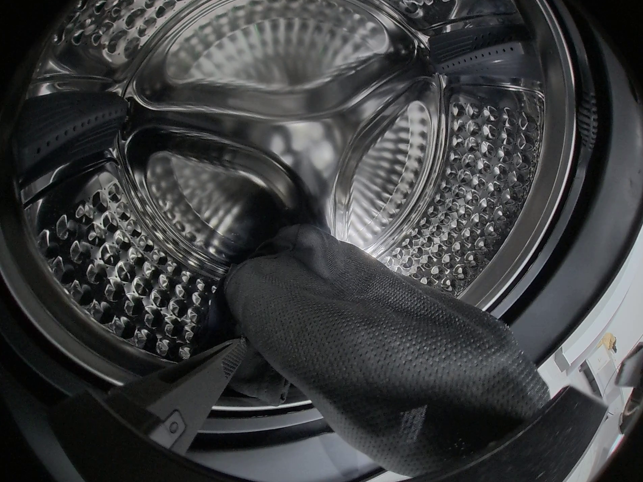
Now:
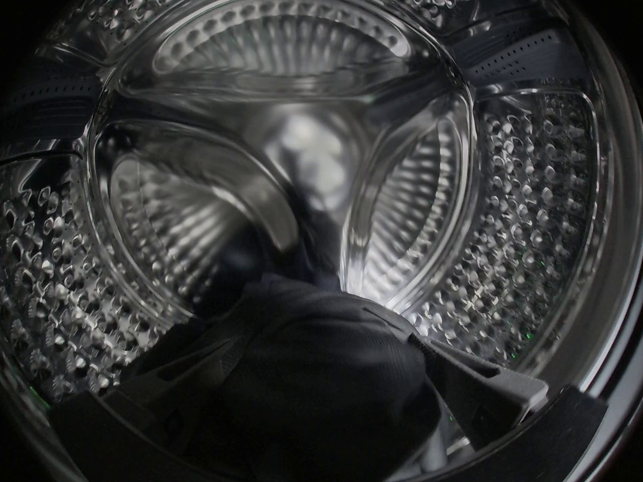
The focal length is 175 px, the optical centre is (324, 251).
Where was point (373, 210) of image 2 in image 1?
[353, 178]
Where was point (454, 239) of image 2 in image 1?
[421, 199]
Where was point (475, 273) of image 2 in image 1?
[434, 225]
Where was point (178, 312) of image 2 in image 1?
[216, 265]
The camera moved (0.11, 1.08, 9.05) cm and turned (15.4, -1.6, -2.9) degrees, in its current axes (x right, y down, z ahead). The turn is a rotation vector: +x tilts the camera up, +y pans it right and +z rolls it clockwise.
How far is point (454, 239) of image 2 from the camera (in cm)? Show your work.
In image 1: (421, 199)
Lens distortion: too large to triangulate
Estimated depth ≈ 23.6 cm
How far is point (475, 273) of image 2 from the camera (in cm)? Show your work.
In image 1: (434, 225)
Lens distortion: too large to triangulate
Estimated depth ≈ 20.3 cm
